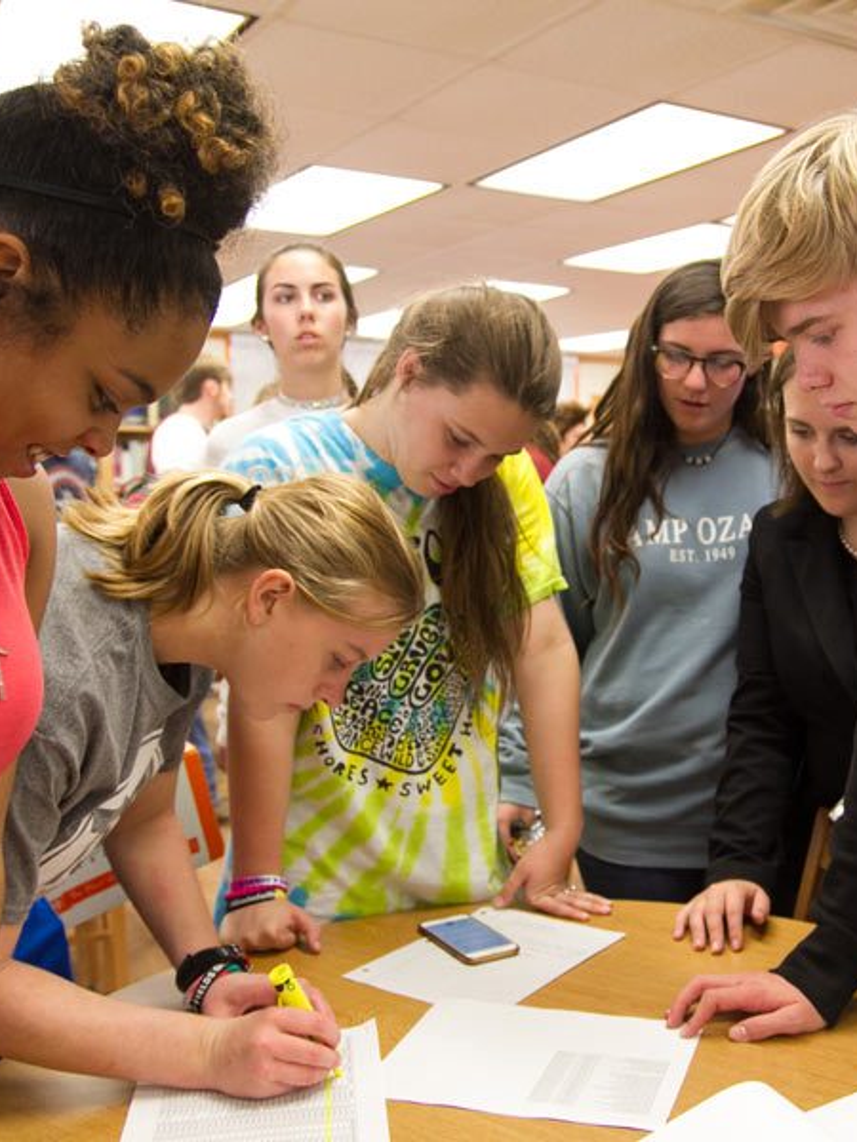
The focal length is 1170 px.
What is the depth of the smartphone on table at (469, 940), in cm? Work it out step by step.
Opposite edges: (419, 927), (519, 950)
Actual span ≈ 12.9 cm
Span in pixels = √((519 - 419)² + (950 - 927)²) = 103 px
Depth = focal length · actual span / span in pixels = 1170 · 12.9 / 103 = 146.5 cm
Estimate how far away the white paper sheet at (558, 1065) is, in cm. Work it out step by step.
Opposite edges: (391, 1049), (685, 1080)
Actual span ≈ 29.2 cm
Span in pixels = √((685 - 391)² + (1080 - 1049)²) = 296 px
Depth = focal length · actual span / span in pixels = 1170 · 29.2 / 296 = 115.4 cm
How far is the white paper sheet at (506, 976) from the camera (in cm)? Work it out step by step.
Opposite edges: (345, 978), (621, 934)
Actual span ≈ 33.7 cm
Span in pixels = √((621 - 345)² + (978 - 934)²) = 279 px
Depth = focal length · actual span / span in pixels = 1170 · 33.7 / 279 = 141.3 cm
